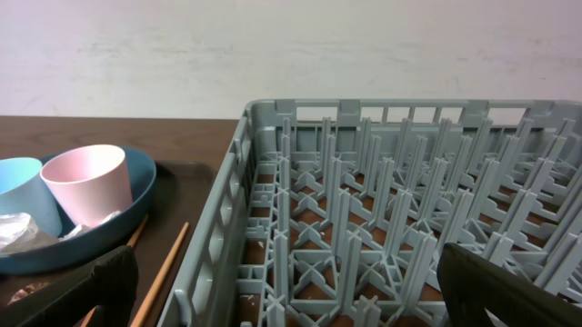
<question>Swinging the camera right or left: which one points it more away from the light blue cup at (27,198)?</question>
<answer>Right</answer>
<question>In standard image coordinates, is the x value of the light blue cup at (27,198) greater than half the image width?</question>
<answer>No</answer>
